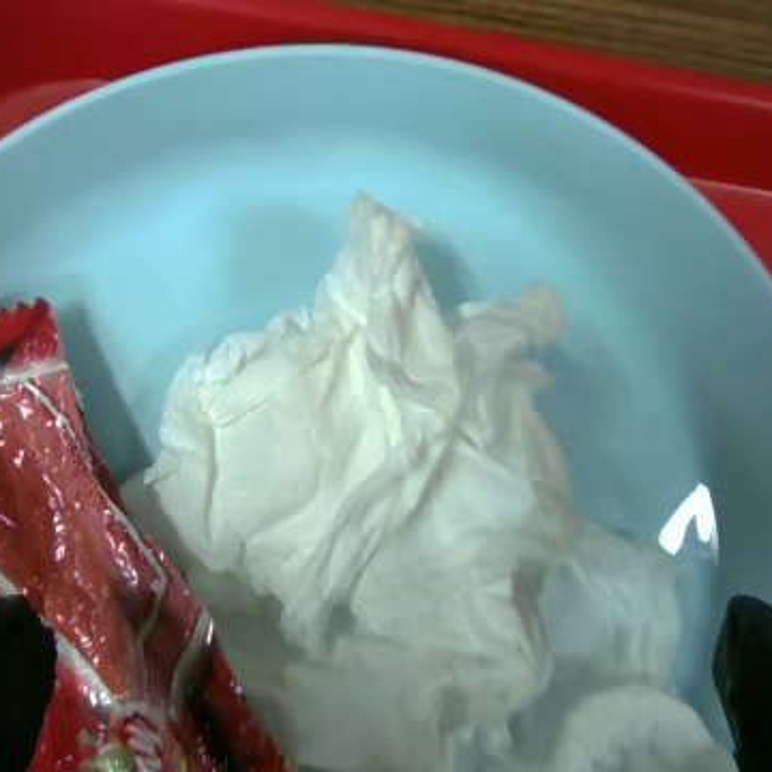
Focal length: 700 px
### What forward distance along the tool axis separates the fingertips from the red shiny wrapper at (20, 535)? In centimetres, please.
In the pointing direction, the distance still to close between the jaws and the red shiny wrapper at (20, 535) is 2.0 centimetres.

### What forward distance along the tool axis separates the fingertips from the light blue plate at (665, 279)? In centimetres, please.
In the pointing direction, the distance still to close between the jaws and the light blue plate at (665, 279) is 5.6 centimetres.

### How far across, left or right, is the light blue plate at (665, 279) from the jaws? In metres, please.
Measured sideways from the fingers, the position of the light blue plate at (665, 279) is 0.054 metres right.

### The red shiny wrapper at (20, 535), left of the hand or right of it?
From the hand's current position, the red shiny wrapper at (20, 535) is to the left.

